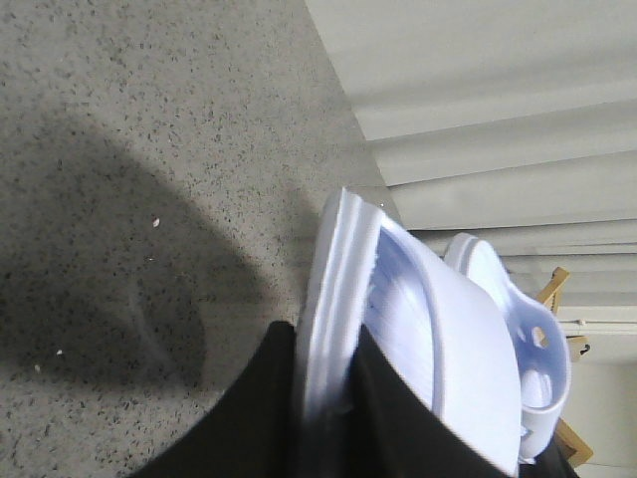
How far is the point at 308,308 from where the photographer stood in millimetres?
99

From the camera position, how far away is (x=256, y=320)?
351 millimetres

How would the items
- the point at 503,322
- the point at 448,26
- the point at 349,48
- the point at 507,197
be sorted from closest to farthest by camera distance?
the point at 503,322 < the point at 448,26 < the point at 349,48 < the point at 507,197

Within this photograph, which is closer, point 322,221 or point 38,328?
point 322,221

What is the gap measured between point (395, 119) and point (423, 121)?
3.4 centimetres

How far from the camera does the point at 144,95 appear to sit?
252 mm

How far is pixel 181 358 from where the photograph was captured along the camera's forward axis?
26.9 centimetres

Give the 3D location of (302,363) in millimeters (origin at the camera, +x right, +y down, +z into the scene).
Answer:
(-3, 28, 94)

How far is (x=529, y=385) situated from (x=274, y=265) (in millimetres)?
193

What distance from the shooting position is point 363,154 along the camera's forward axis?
649 mm

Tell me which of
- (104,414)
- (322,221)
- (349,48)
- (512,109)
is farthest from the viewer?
(512,109)

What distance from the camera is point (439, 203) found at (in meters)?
0.820

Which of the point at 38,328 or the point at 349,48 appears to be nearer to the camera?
the point at 38,328

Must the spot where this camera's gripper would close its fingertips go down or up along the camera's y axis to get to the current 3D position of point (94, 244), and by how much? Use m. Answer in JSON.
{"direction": "up", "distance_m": 0.022}

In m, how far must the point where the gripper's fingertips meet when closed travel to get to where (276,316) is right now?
0.270

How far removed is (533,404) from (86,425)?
24.0cm

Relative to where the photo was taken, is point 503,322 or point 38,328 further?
point 38,328

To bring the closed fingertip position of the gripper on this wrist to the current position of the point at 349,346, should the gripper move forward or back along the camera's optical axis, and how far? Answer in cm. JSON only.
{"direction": "back", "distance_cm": 1.9}

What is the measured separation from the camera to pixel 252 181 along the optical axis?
355mm

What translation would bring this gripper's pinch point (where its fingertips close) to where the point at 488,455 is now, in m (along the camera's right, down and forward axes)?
(0.044, 0.028, 0.012)

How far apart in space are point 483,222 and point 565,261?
0.866 ft

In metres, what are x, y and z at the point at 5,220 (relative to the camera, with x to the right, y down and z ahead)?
(-0.113, 0.001, 0.178)

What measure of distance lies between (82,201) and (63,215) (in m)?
0.012

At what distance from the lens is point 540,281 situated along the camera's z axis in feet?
3.589

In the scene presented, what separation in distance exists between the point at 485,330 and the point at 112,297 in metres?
0.163

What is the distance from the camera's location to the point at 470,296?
0.497 feet

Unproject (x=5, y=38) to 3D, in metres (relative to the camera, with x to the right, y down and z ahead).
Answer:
(-0.115, -0.066, 0.182)
